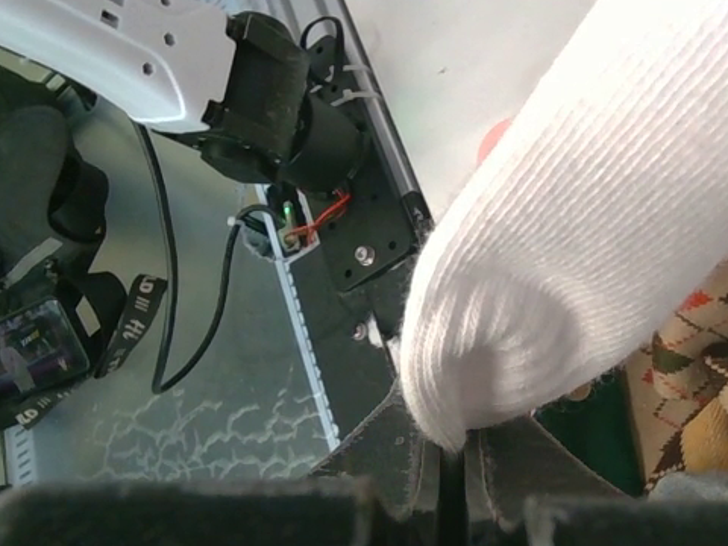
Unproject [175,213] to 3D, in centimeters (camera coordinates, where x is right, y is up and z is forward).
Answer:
(-16.2, 5.2, 60.4)

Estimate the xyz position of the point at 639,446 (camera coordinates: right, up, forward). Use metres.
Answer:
(0.143, -0.090, 0.321)

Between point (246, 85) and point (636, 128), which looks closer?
point (636, 128)

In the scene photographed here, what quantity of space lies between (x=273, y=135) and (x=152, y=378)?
0.941 ft

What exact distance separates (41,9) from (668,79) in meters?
0.292

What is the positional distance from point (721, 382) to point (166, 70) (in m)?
0.300

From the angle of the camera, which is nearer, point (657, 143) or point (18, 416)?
point (657, 143)

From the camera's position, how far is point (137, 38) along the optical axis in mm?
322

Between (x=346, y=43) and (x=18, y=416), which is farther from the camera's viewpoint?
(x=18, y=416)

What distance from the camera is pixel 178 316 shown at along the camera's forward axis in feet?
1.889

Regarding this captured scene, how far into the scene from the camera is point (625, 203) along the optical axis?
0.073 meters

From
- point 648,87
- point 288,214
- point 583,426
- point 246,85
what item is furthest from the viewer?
point 288,214

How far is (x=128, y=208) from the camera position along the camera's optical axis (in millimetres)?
641

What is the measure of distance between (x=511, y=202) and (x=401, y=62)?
437mm

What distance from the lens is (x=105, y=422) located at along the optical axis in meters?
0.611

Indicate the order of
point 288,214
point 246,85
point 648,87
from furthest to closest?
1. point 288,214
2. point 246,85
3. point 648,87

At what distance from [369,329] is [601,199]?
1.262 feet

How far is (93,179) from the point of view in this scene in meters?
0.628

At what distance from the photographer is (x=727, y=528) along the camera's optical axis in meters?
0.030

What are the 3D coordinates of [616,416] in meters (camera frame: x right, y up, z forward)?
(0.131, -0.075, 0.324)

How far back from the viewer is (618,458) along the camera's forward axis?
0.314 metres

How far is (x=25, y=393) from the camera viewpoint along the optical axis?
65.9 cm

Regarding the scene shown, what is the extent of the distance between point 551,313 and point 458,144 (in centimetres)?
37.4
